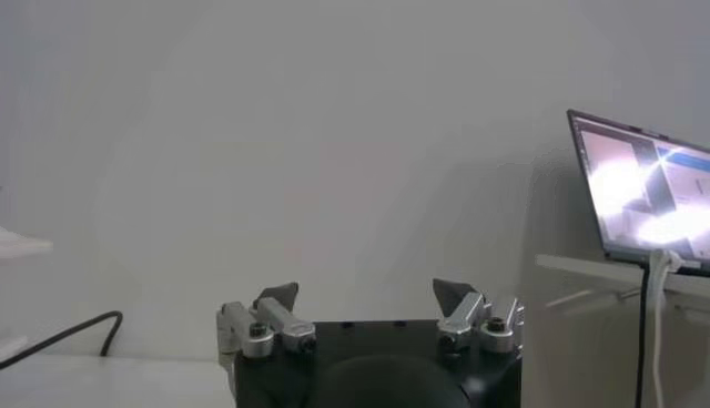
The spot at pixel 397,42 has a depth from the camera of 606 mm.
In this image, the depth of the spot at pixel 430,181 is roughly 627 mm.
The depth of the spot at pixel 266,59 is 555 mm.
